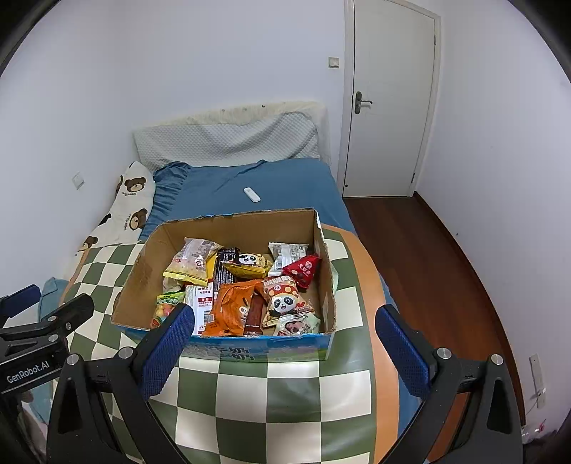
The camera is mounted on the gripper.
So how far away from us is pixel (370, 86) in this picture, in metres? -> 1.300 m.
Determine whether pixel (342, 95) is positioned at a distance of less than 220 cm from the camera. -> Yes.
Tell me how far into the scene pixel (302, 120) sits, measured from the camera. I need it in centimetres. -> 142.5 cm.
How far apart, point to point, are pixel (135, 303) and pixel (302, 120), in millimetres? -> 1531 mm.
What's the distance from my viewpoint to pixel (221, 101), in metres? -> 1.339 m.
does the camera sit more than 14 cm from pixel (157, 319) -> Yes.
